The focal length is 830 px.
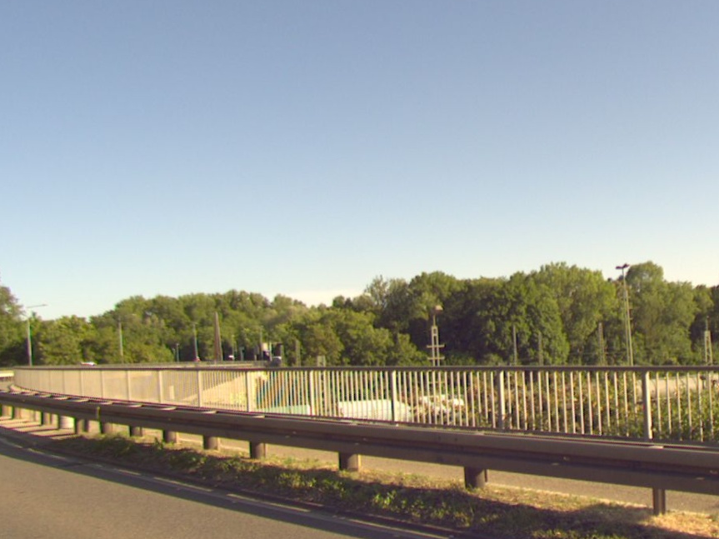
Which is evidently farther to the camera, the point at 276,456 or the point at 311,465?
the point at 276,456

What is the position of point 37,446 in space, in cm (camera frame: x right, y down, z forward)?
(-548, 304, 1548)

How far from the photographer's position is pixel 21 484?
10728mm

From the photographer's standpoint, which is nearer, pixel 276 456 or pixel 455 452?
pixel 455 452

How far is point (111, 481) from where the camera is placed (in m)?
10.7

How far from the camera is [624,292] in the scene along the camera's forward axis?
37.8 metres

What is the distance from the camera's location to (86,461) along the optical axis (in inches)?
507

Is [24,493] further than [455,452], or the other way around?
[24,493]

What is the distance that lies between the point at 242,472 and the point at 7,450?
23.2ft

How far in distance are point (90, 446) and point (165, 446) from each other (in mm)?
2207

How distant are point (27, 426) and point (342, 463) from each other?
11.0 m

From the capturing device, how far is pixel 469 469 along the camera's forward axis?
903 cm

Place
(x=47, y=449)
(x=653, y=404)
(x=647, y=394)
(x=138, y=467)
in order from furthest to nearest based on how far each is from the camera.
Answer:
(x=47, y=449), (x=138, y=467), (x=653, y=404), (x=647, y=394)

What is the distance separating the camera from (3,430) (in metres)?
18.3

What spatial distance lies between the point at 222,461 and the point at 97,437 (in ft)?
14.8

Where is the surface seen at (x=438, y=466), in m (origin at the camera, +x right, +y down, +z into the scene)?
(0.90, 2.17, 9.27)

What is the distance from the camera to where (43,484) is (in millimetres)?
10664

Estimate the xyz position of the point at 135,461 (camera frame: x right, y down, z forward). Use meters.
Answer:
(-3.01, 2.59, 11.97)

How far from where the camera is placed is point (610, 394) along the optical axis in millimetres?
10420

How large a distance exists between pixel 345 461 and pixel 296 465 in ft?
2.10

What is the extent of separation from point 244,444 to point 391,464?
11.5ft

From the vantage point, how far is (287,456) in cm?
1007

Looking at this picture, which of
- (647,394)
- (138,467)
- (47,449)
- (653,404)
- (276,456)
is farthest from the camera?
(47,449)
